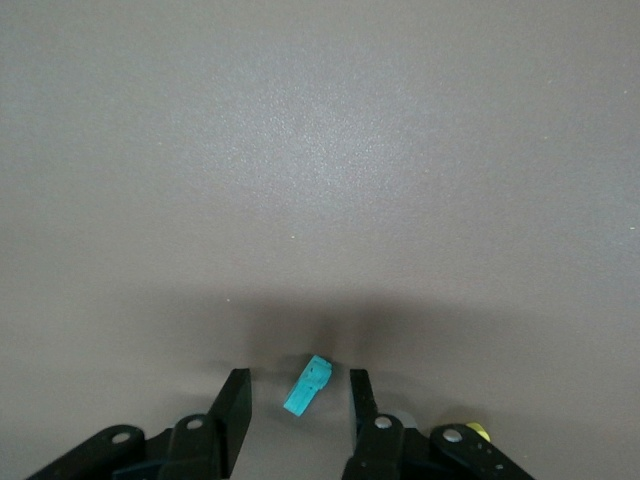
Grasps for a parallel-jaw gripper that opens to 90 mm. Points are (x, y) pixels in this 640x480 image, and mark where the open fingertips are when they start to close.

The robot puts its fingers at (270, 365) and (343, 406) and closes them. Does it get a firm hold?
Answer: Yes

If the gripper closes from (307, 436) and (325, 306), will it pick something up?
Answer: No

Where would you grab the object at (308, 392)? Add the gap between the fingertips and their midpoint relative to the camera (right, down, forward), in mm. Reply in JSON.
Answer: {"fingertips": [[278, 357], [338, 405]], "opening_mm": 32, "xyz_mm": [-6, 57, 161]}

